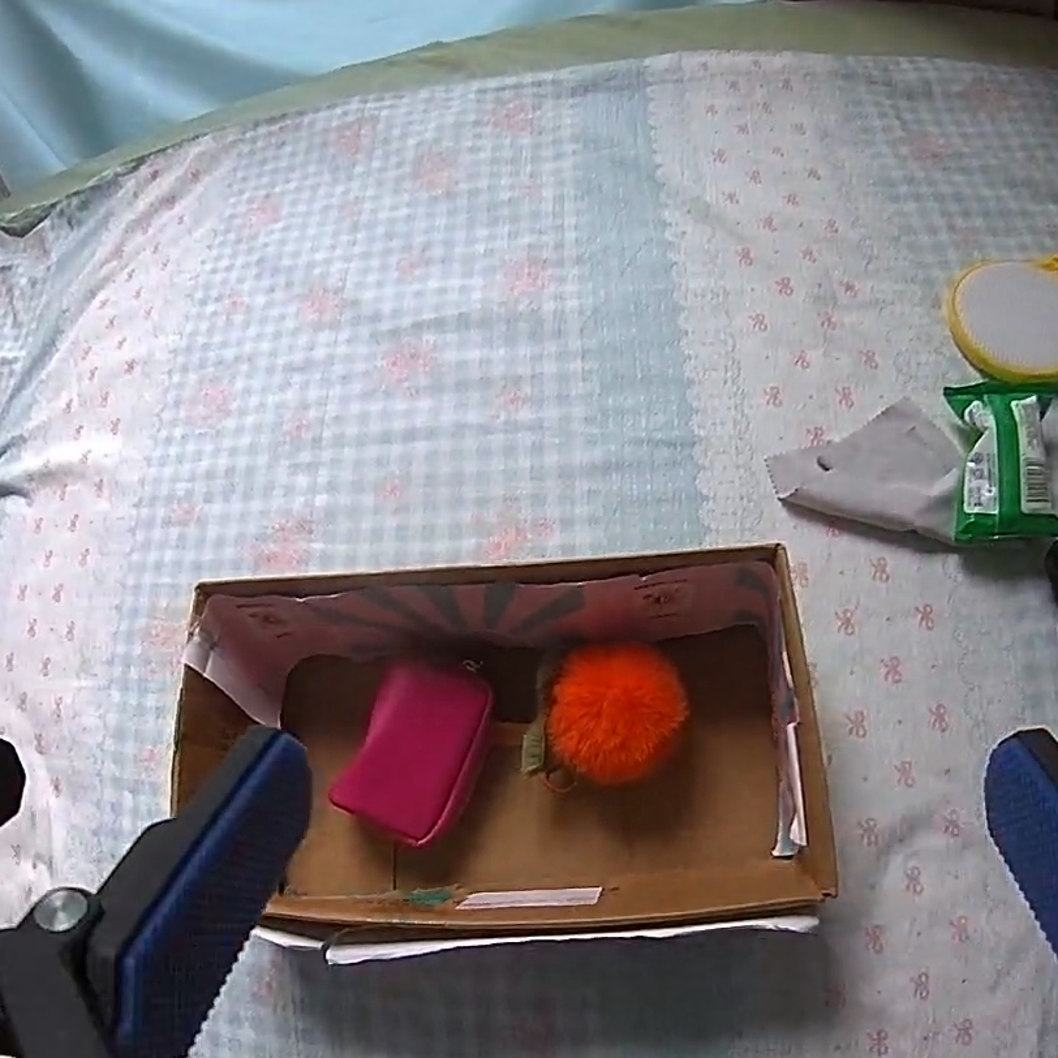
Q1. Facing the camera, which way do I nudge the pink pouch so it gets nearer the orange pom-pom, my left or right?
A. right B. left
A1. B

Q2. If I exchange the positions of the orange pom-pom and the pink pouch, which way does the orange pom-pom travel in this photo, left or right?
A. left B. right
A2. A

